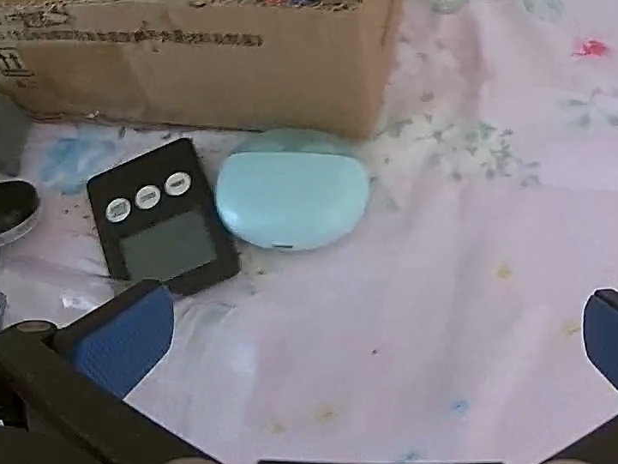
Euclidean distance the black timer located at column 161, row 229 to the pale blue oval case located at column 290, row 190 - 0.056 m
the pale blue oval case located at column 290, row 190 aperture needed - 0.059 m
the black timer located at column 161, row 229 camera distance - 0.240 m
